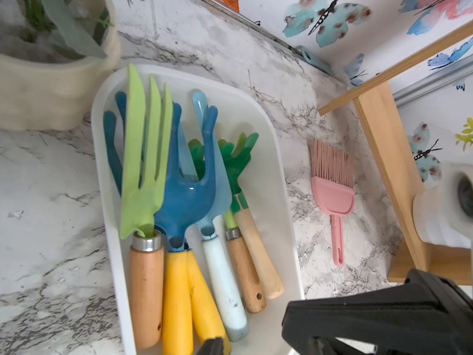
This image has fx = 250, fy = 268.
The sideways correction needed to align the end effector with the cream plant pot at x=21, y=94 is 0.13 m to the left.
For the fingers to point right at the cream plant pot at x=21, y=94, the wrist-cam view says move up.
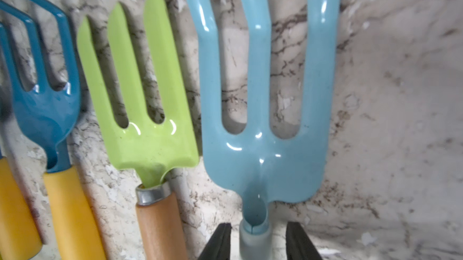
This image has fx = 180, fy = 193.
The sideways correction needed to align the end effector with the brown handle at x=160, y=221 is 0.06 m to the left.
